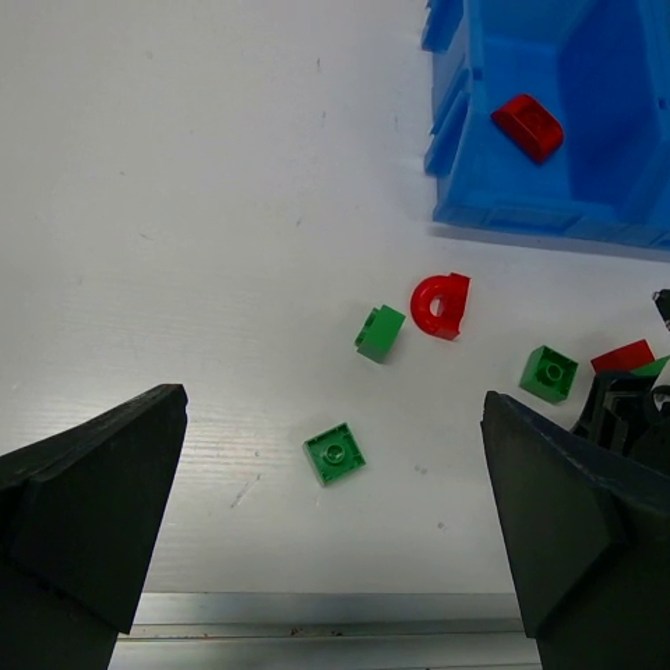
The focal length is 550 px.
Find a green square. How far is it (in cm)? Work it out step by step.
Location: (332, 452)
Opposite edges: (312, 464), (355, 443)
Size in the image = √((355 - 312)² + (464 - 443)²) = 48 px
True size ≈ 3.3 cm
Depth = focal length · true size / size in the image = 550 · 3.3 / 48 = 37.8 cm
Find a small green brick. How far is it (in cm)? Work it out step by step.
Location: (550, 373)
Opposite edges: (526, 363), (571, 386)
Size in the image = √((571 - 526)² + (386 - 363)²) = 51 px
True size ≈ 3.8 cm
Depth = focal length · true size / size in the image = 550 · 3.8 / 51 = 41.0 cm
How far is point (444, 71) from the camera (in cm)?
45.2
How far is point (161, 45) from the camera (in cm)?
45.8
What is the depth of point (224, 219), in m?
0.423
